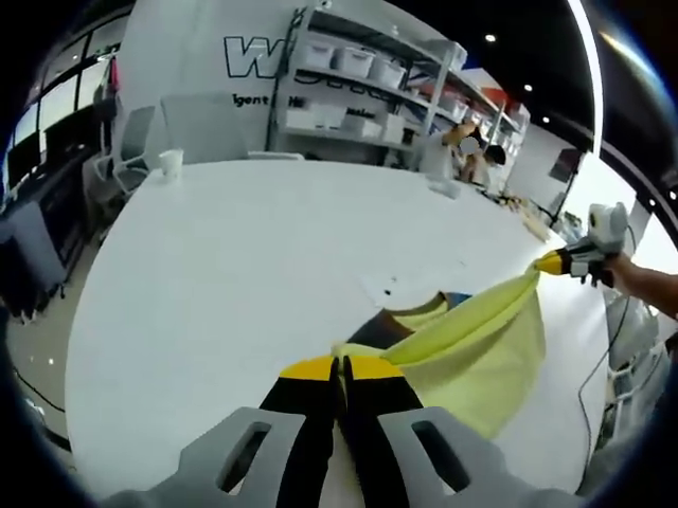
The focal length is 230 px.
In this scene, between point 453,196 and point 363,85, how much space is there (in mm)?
1775

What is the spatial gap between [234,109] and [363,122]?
141.3 centimetres

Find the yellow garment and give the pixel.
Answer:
(482,339)

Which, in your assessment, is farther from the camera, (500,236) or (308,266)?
(500,236)

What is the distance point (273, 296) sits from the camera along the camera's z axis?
269 millimetres

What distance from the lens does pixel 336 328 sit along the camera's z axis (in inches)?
10.02

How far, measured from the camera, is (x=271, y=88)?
168.9 cm

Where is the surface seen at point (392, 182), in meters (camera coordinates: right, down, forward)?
(0.175, -0.251, 0.756)

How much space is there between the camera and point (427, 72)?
209.1 cm

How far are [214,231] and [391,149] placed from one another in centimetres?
268.4

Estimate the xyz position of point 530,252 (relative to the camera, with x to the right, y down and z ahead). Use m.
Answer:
(0.710, -0.004, 0.634)

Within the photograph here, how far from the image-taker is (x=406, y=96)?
169.3cm

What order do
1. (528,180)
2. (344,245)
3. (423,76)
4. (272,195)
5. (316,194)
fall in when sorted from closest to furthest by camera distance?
1. (344,245)
2. (272,195)
3. (316,194)
4. (423,76)
5. (528,180)

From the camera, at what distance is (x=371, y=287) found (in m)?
0.323

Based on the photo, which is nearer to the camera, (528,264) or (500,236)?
(528,264)

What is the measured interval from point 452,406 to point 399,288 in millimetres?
199

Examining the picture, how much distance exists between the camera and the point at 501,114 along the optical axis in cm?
229.7

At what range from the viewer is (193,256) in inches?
11.14
